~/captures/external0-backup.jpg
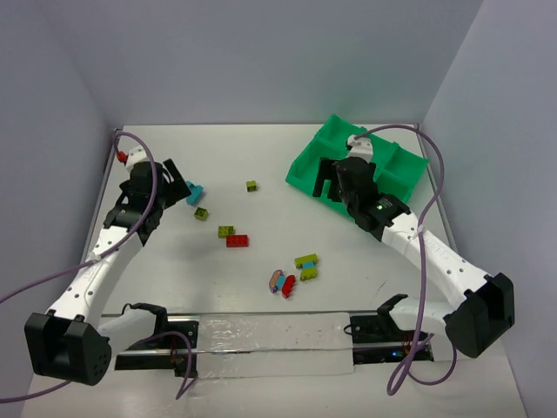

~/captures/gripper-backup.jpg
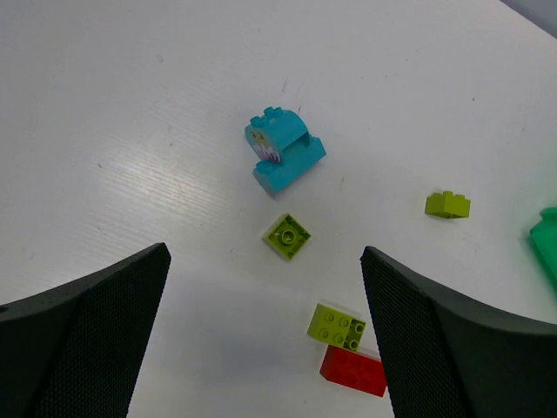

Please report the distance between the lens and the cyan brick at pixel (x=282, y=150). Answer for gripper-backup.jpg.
30.0 cm.
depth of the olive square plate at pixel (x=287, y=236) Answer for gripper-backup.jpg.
32.8 cm.
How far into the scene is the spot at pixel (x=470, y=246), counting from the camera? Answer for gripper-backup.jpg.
39.0 cm.
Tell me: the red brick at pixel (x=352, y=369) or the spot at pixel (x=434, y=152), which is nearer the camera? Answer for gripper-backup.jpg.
The red brick at pixel (x=352, y=369).
